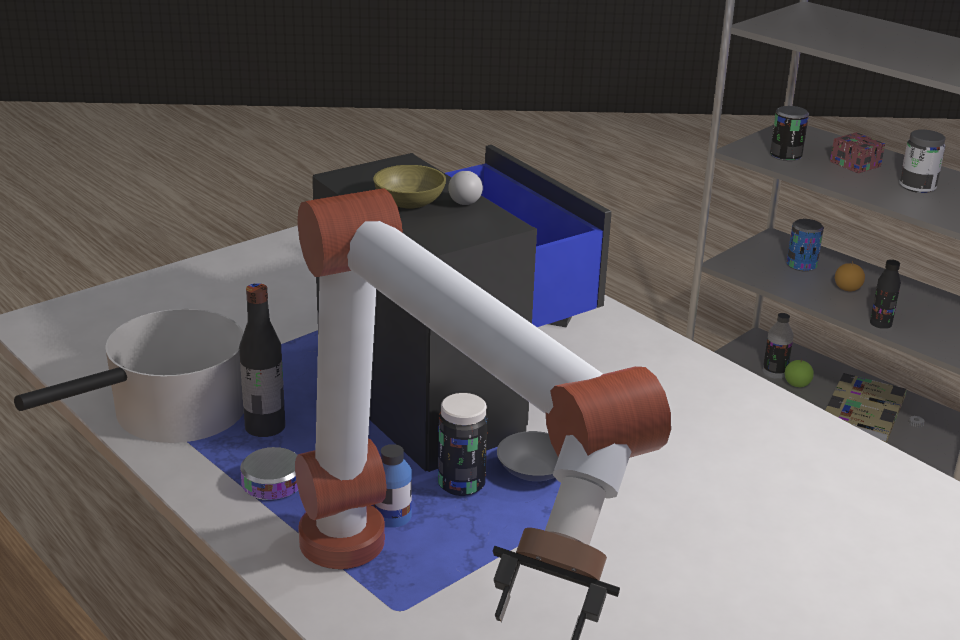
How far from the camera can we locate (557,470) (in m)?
1.237

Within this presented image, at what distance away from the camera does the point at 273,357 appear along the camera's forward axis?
6.130ft

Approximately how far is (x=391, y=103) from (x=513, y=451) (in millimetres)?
3279

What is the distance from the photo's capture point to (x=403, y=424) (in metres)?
1.879

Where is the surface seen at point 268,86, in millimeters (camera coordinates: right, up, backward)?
(-797, 880, -4939)

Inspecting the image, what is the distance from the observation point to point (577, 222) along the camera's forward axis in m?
1.907

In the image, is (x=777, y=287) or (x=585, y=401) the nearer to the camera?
(x=585, y=401)

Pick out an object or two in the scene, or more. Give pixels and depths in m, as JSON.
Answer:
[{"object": "bottle", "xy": [396, 487], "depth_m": 1.715}, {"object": "jar", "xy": [462, 444], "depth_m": 1.763}]

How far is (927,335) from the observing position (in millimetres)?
2910

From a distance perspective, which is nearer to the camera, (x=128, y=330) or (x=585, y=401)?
(x=585, y=401)

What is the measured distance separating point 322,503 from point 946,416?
6.693ft

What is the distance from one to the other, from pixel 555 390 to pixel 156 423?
83.3 centimetres

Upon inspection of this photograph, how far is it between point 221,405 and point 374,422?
226 millimetres

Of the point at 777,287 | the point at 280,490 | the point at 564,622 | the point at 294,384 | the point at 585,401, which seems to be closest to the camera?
the point at 585,401

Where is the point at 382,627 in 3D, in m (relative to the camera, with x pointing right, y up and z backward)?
(-0.117, -0.370, -1.577)

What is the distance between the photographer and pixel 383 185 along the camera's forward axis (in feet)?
6.079

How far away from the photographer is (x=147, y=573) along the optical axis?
2.605m

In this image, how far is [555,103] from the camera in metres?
4.997
